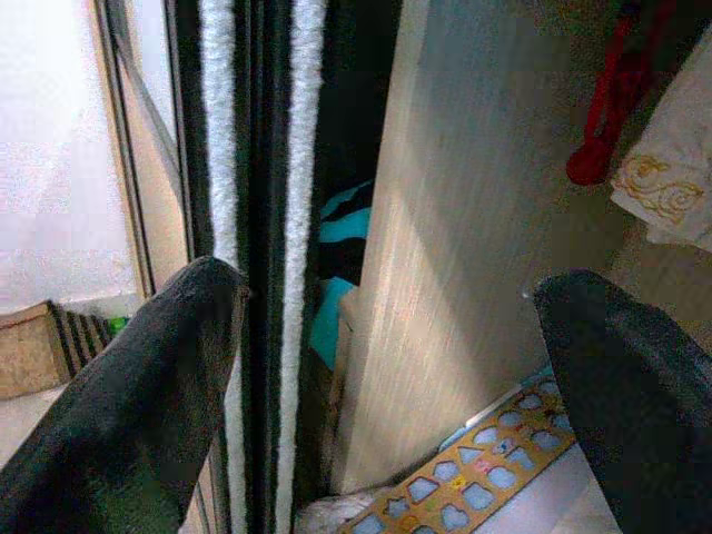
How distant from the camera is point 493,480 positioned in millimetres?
505

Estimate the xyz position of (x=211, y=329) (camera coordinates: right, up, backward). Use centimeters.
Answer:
(-2.5, -1.1, -7.7)

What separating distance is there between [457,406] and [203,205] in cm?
46.1

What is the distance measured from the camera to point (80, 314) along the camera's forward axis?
44.14 inches

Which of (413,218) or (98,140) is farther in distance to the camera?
(98,140)

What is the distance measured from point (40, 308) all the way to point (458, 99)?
1.135 metres

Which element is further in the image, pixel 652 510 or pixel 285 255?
pixel 285 255

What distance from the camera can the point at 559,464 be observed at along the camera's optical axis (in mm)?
502

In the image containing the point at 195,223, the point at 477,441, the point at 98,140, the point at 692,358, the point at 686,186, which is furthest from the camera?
the point at 98,140

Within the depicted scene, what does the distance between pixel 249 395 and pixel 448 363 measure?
0.275 meters

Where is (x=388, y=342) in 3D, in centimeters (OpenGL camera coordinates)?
(2.9, -7.3, -41.8)

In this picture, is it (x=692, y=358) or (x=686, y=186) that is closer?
(x=692, y=358)

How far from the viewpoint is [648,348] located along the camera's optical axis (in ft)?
0.217

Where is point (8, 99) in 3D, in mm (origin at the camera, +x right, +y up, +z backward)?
(-672, 316, -862)

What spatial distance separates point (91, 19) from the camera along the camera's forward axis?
2.648ft

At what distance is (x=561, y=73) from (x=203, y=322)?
376 millimetres

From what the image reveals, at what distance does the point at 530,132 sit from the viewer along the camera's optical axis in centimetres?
37.4

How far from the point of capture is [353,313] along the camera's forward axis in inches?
16.60

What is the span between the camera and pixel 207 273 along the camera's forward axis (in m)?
0.085

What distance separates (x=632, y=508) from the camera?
0.070 m

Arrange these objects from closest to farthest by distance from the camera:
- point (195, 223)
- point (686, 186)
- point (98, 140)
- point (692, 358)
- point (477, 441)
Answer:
1. point (692, 358)
2. point (195, 223)
3. point (686, 186)
4. point (477, 441)
5. point (98, 140)

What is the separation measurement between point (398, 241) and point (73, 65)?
878 millimetres

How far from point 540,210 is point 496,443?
0.290 metres
